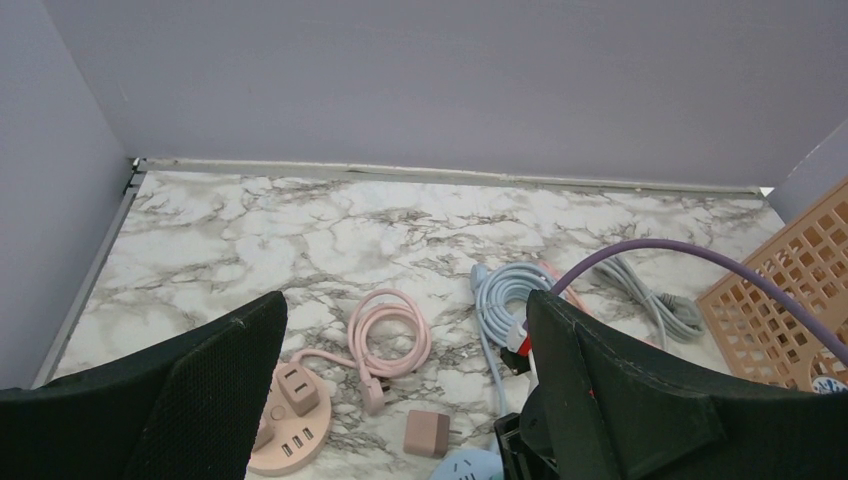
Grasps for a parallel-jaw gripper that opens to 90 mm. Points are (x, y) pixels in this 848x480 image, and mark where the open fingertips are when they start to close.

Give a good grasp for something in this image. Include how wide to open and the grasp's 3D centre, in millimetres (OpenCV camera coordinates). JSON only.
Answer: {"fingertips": [[402, 332], [428, 317]], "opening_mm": 37, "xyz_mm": [-15, 94, 511]}

